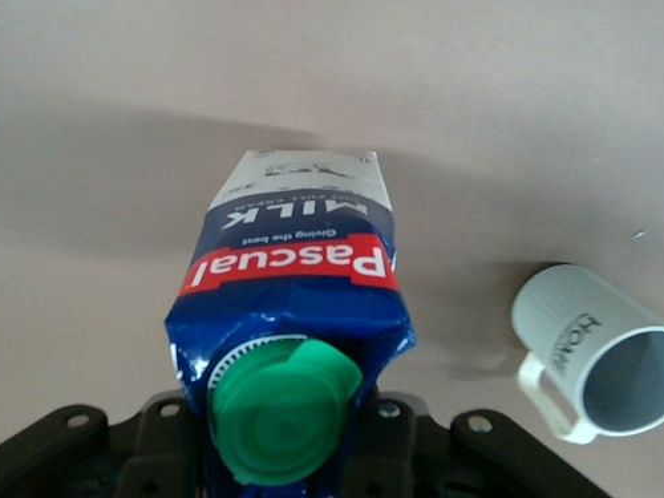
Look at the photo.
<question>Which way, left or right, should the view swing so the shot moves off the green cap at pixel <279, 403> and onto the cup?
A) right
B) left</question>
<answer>A) right</answer>
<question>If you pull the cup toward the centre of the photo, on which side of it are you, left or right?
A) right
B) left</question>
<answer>B) left</answer>
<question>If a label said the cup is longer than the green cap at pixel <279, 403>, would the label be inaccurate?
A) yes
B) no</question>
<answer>B) no</answer>
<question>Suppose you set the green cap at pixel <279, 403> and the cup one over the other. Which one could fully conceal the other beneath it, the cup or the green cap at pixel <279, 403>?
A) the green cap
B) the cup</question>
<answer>B) the cup</answer>
